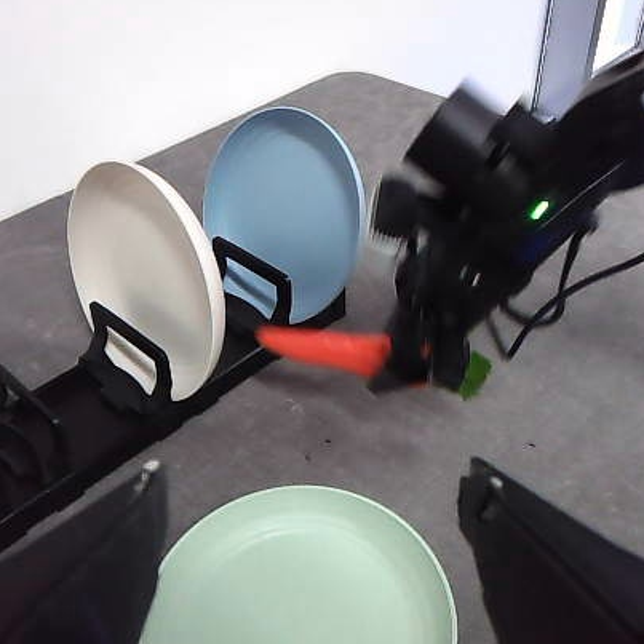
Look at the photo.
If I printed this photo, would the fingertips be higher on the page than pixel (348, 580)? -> Yes
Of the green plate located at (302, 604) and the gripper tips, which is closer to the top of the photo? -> The gripper tips
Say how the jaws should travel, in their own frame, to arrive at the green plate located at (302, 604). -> Left 1.0 centimeters, down 27.0 centimeters, forward 28.3 centimeters
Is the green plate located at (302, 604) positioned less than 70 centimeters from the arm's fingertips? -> Yes
